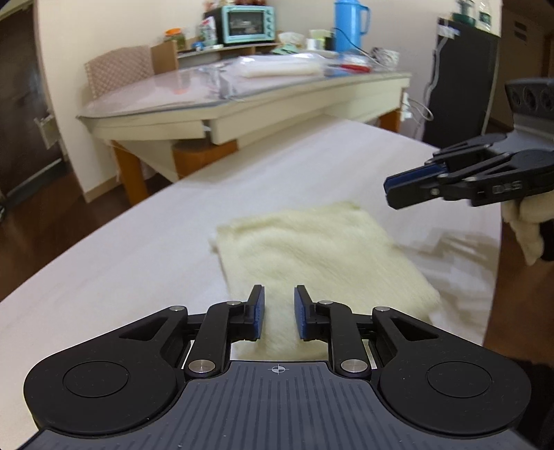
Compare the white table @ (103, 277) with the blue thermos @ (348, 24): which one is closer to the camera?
the white table
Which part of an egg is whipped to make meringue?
The egg white
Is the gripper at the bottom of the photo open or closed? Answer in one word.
Open
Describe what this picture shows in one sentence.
A black gripper faces a pale yellow cloth lying on a white table, with another robot gripper at the right and a plastic-covered table in the background.
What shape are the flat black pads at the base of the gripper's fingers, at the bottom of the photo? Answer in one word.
Round
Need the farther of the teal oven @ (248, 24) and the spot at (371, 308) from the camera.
the teal oven @ (248, 24)
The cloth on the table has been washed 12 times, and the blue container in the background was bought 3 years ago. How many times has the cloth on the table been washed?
The cloth has been washed 12 times.
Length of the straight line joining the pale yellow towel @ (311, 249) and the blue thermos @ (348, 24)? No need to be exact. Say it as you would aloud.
one hundred eleven centimetres
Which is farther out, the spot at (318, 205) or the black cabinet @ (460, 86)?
the black cabinet @ (460, 86)
